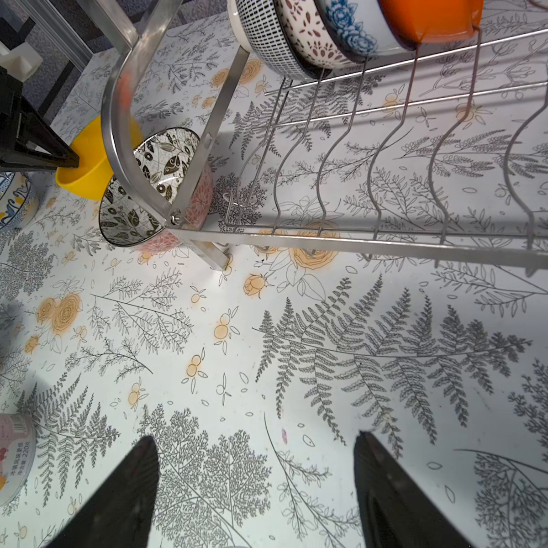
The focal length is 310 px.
Which direction, right or left, would a camera pan that heads toward the blue-patterned bowl at (362, 35)?
Answer: right
Nudging the orange bowl at (426, 21) so it sits further from the image's vertical centre line means moving it which way, left or right?
Answer: right
Starting from the middle of the photo, should the arm slide left or right to touch the orange bowl at (426, 21)?
Answer: right
